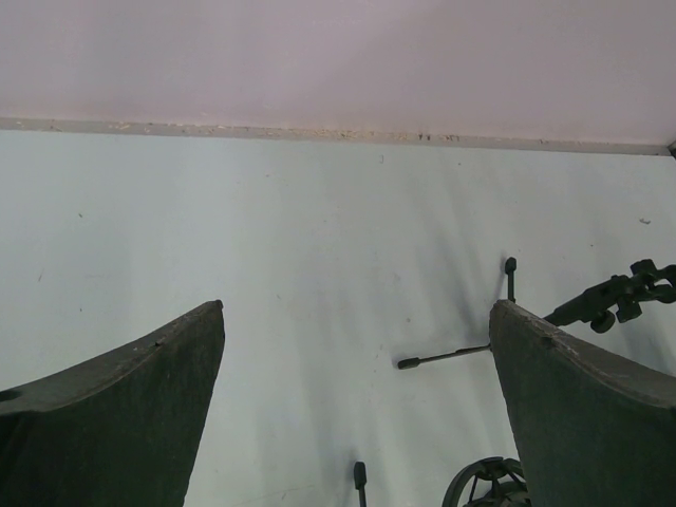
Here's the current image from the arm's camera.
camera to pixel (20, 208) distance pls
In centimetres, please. It's 46.0 centimetres away.
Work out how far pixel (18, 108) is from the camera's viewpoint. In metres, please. Roughly 0.502 metres from the viewpoint.
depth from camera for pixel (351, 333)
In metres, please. Maybe 0.480 metres.
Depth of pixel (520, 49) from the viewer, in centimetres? 53.4 centimetres.
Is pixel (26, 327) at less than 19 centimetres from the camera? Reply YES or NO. NO
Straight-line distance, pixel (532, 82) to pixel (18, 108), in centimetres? Close to 61.5 centimetres.
